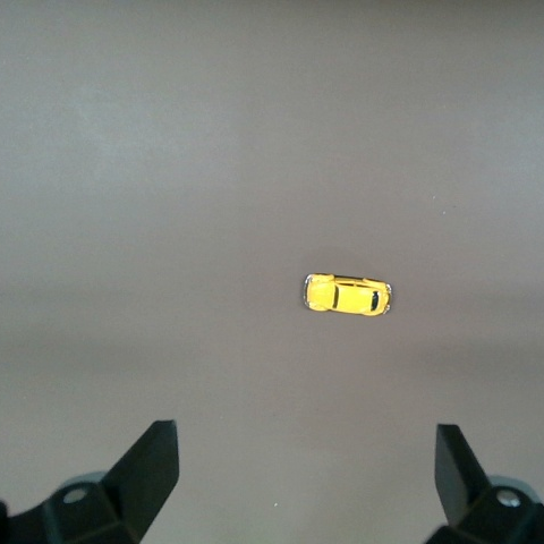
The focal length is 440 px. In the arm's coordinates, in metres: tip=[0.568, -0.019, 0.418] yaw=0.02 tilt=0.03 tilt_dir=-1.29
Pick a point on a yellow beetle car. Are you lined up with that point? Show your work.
Yellow beetle car: pixel (328, 291)
Going straight down, the gripper lands at: (325, 271)
Offset right in the picture: about 0.004 m
Offset up in the picture: about -0.021 m
Picture right, in the arm's axes = (cos(yaw), sin(yaw)) = (cos(0.02), sin(0.02)) = (1.000, 0.020)
Picture up, in the arm's axes = (-sin(yaw), cos(yaw)) = (-0.020, 1.000)
Move = offset right * picture right + offset up * picture up = 0.004 * (1.000, 0.020) + (-0.021) * (-0.020, 1.000) = (0.004, -0.021) m
New position = tip + move = (0.568, -0.019) + (0.004, -0.021) = (0.572, -0.040) m
Distance to move = sqrt(0.004^2 + (-0.021)^2) = 0.021 m
Lined up (within 0.02 m)? 0.021 >= 0.02, so no
